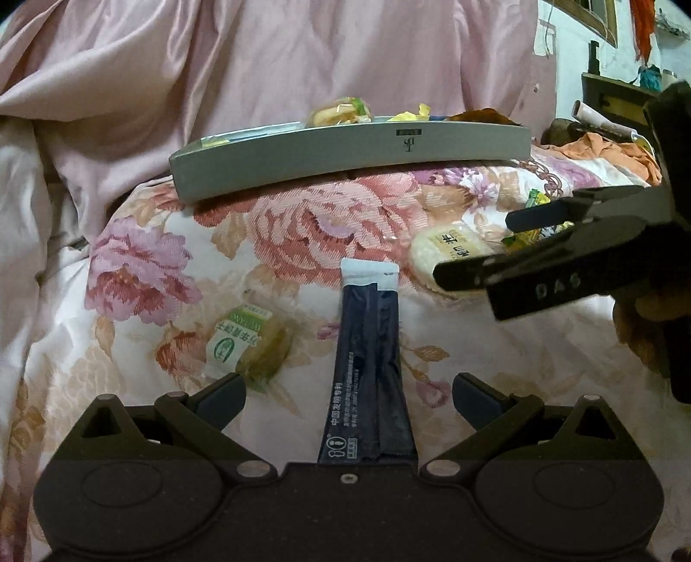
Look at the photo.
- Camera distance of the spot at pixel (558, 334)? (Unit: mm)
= 198
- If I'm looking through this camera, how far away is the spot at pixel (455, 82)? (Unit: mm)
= 590
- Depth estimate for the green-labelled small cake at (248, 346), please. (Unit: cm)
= 17
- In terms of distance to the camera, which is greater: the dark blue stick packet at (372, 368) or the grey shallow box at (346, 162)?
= grey shallow box
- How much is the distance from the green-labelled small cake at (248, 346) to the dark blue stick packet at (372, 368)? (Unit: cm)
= 7
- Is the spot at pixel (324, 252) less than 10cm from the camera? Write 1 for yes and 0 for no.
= 0
